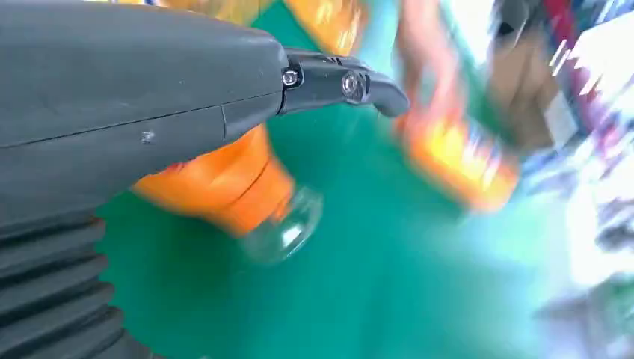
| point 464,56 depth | 67.7cm |
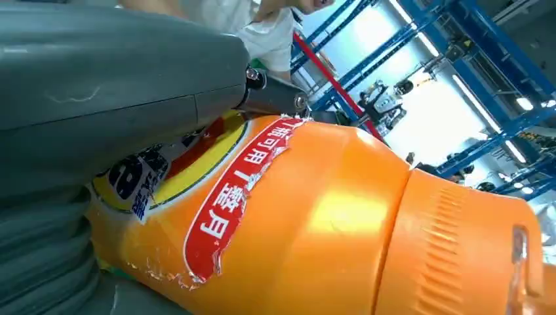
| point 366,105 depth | 364.5cm |
